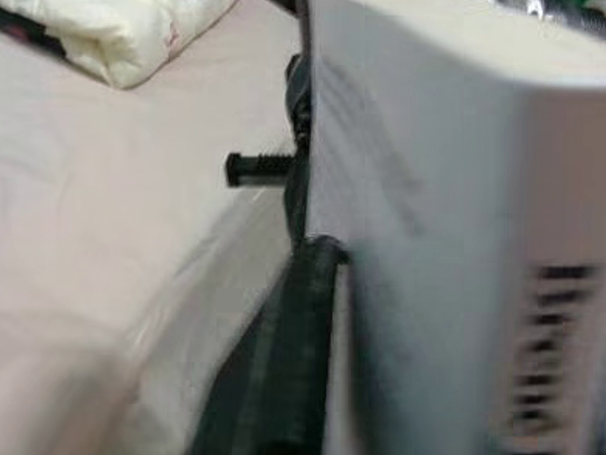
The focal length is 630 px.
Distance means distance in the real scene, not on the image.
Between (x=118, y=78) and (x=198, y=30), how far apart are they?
0.645 ft

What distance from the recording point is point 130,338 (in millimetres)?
576

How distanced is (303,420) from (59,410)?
483 millimetres

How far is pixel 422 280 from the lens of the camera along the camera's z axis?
71 mm

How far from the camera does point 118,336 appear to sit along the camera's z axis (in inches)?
22.47

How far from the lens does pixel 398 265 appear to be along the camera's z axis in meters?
0.079

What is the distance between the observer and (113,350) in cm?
55.9

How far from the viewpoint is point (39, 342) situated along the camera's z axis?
20.93 inches

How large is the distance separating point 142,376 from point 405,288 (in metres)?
0.530

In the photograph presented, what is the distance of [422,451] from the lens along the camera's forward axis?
75mm

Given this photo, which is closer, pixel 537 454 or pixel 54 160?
pixel 537 454

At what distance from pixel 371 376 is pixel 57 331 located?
509mm

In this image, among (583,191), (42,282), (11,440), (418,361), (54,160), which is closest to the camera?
(583,191)

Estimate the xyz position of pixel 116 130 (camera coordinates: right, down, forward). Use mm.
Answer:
(-227, -120, 786)

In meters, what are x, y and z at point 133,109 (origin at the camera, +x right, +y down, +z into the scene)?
(-0.216, -0.153, 0.820)

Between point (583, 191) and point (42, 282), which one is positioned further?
point (42, 282)

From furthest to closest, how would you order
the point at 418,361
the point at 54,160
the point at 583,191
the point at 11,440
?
the point at 54,160, the point at 11,440, the point at 418,361, the point at 583,191

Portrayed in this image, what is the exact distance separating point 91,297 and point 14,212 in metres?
0.117

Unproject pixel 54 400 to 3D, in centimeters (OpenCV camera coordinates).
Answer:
(-18.7, 13.0, 50.4)

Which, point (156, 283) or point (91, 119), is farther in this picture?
point (91, 119)

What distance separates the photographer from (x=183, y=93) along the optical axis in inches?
34.56

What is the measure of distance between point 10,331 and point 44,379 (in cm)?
5.1

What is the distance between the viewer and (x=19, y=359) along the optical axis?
51.4 centimetres
